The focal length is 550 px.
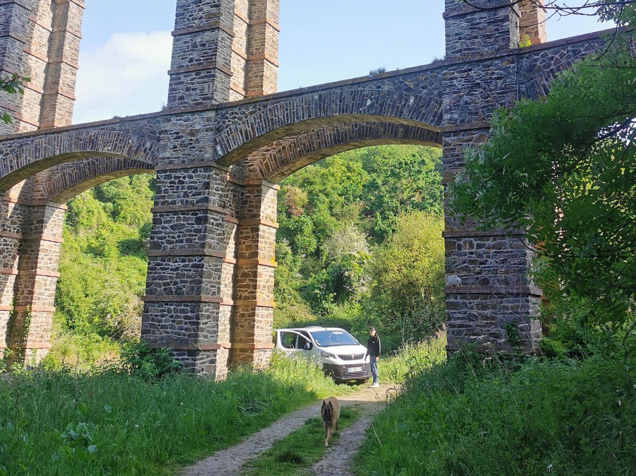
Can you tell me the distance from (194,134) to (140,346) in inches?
182

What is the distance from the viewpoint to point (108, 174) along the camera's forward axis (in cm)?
1483

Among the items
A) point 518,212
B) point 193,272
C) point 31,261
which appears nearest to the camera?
point 518,212

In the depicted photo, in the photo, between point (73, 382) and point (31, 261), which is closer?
point (73, 382)

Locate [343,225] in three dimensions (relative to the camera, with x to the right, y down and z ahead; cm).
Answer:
(135, -66, 2952)

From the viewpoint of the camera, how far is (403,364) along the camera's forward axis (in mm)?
13430

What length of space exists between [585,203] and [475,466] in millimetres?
2382

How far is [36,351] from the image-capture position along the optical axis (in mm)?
15477

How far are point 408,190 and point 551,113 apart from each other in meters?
27.9

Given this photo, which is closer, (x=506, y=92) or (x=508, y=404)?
(x=508, y=404)

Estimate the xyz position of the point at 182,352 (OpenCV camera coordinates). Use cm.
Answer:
(-274, 231, 1114)

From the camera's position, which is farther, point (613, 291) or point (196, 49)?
point (196, 49)

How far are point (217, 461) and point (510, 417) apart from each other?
130 inches

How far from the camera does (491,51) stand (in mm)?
9586

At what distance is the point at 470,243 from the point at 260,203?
18.1 feet

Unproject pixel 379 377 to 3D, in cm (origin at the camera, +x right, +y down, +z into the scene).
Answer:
(157, 357, 1416)

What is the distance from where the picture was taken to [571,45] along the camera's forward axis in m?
9.05

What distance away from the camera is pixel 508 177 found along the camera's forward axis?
4223mm

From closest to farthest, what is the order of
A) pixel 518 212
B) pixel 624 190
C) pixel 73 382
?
pixel 624 190 < pixel 518 212 < pixel 73 382

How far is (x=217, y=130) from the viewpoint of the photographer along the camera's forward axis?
11.8 m

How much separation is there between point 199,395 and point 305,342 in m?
5.78

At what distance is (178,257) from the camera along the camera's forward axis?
38.0 ft

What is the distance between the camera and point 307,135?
41.4 ft
